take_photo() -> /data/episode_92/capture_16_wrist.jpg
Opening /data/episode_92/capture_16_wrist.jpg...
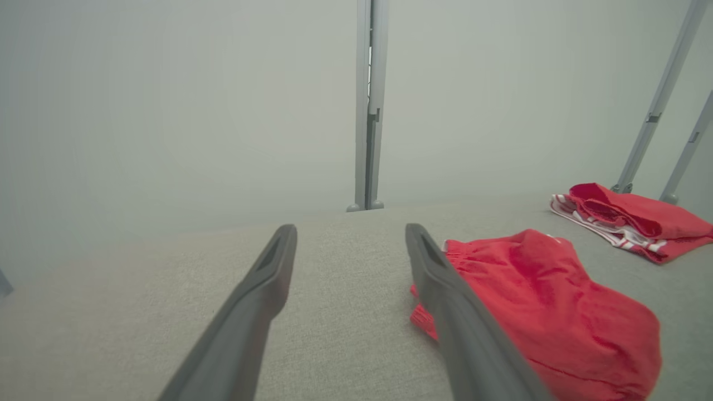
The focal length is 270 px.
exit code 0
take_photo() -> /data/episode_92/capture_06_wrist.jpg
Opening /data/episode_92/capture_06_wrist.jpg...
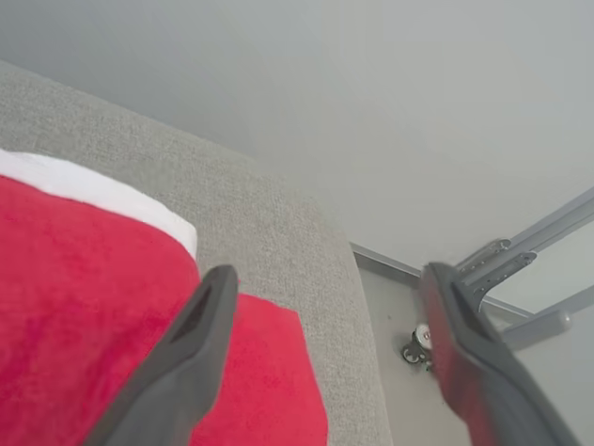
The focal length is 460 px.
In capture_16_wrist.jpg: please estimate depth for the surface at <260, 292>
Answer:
74 mm
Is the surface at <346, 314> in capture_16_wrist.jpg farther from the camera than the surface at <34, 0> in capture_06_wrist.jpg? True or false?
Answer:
false
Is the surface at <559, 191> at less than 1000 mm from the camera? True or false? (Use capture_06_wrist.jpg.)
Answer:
true
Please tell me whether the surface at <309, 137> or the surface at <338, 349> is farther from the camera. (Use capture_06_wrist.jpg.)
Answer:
the surface at <309, 137>
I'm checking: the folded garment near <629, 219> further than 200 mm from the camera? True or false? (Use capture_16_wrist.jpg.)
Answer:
true
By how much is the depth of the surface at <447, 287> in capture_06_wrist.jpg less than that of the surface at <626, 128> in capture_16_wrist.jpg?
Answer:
821 mm
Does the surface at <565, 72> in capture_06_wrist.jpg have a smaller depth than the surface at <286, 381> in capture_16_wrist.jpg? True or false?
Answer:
false
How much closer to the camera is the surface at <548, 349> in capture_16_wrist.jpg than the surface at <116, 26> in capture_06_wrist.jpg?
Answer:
353 mm
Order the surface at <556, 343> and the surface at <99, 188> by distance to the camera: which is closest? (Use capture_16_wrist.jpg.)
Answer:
the surface at <556, 343>
